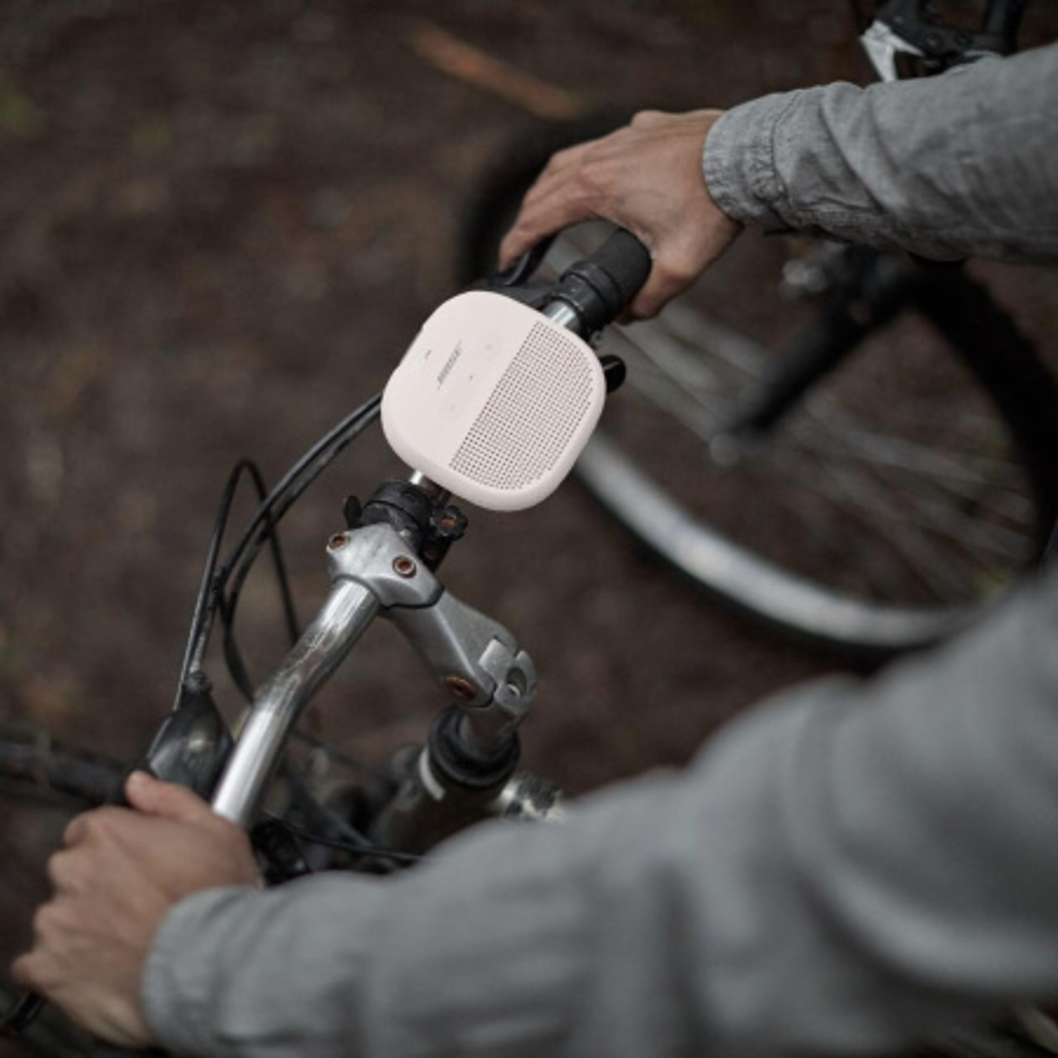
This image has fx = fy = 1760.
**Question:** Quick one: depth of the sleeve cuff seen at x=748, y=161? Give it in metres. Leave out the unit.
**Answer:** 0.865

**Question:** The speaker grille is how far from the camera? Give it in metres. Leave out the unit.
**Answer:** 0.804

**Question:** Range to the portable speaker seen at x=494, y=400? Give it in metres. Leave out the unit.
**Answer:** 0.802

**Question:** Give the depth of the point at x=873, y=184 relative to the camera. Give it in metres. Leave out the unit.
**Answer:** 0.830

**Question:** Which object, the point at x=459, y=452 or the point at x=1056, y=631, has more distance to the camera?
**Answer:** point at x=459, y=452

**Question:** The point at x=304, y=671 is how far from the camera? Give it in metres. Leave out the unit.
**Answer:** 0.761

